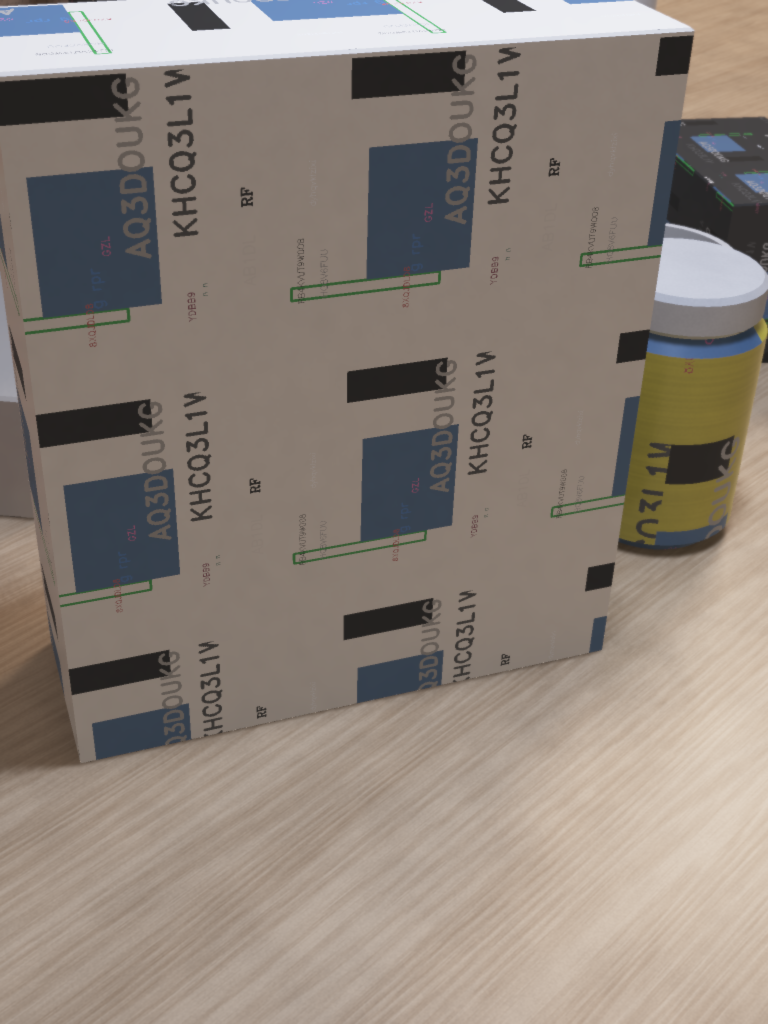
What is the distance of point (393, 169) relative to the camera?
13.22 inches

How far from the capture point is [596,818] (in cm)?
39.1

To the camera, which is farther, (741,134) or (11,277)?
(741,134)

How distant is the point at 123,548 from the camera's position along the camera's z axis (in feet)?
1.21

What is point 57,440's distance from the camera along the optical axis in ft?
1.13

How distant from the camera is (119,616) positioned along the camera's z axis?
1.244ft

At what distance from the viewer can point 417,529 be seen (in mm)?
400

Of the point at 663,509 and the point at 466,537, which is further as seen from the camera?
the point at 663,509

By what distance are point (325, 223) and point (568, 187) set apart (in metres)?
0.07

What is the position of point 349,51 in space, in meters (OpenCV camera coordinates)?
(-0.008, -0.108, 0.316)

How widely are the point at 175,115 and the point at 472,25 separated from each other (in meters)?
0.08

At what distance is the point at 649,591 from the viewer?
48.5 cm

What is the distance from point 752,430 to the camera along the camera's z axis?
58.6 cm

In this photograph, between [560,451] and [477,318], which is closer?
[477,318]

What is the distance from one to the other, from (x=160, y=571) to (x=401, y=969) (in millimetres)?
124

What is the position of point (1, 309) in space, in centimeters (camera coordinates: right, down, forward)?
(-15.4, -8.2, 54.5)

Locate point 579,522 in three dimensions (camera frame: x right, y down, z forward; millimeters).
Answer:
(61, 3, 420)

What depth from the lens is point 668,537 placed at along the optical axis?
49.7cm

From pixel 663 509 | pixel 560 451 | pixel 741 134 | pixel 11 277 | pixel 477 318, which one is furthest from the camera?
pixel 741 134

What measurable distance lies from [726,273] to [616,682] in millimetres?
147

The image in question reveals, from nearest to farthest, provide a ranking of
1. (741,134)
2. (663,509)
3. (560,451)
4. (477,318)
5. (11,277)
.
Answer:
1. (11,277)
2. (477,318)
3. (560,451)
4. (663,509)
5. (741,134)

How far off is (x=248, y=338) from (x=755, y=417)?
0.32m

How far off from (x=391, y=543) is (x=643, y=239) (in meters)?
0.11
